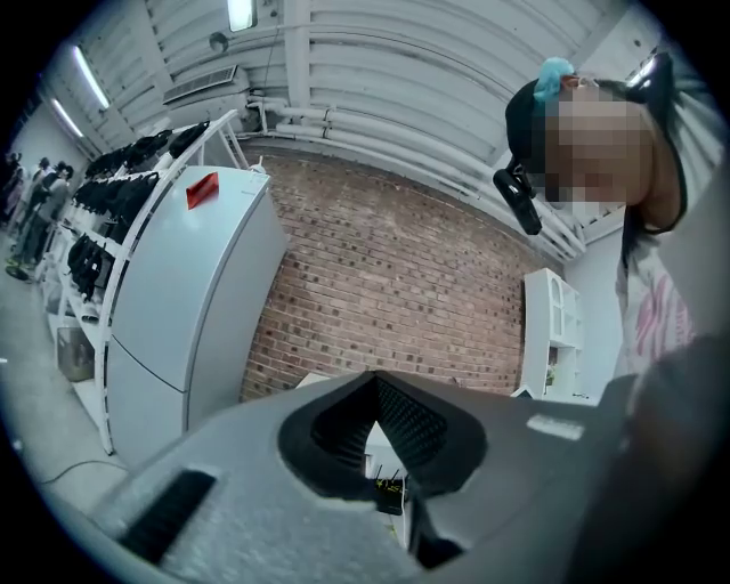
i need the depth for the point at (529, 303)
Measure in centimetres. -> 130.8
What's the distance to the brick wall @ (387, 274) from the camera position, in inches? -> 47.9
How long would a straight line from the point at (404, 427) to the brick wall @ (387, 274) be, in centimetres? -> 115.7
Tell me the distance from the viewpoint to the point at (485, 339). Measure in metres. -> 1.243
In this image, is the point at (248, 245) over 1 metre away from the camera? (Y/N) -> N.
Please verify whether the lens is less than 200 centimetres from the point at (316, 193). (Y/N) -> Y.
